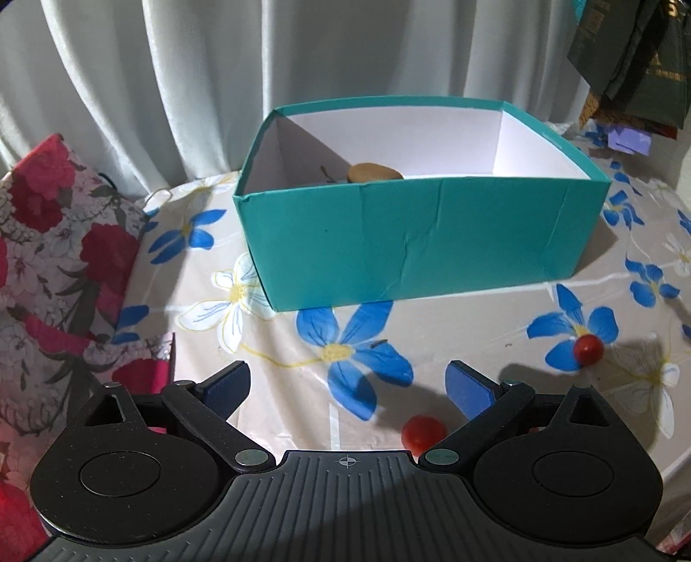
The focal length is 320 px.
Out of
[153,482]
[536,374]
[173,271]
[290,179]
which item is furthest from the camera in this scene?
[290,179]

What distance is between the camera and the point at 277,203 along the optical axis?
0.608 feet

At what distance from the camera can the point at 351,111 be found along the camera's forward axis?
33.1 cm

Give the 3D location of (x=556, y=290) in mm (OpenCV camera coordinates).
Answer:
(195, 5, 252)

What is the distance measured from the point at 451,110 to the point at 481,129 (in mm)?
50

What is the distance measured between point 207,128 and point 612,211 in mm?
581

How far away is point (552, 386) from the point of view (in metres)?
0.193

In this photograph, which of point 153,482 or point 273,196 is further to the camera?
point 273,196

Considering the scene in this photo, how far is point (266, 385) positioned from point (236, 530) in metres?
0.179

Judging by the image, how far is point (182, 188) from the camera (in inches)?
16.95

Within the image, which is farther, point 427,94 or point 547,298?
point 427,94

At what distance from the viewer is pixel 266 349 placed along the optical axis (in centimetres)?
23.3

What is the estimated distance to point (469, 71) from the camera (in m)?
0.435

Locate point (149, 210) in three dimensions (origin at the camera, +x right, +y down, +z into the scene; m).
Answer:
(-0.288, -0.110, 0.405)

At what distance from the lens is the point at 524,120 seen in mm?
290

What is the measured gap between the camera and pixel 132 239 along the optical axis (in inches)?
12.90

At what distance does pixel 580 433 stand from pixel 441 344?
17.2 centimetres

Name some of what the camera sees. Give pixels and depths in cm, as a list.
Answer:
- floral tablecloth [474, 320]: 24.0 cm
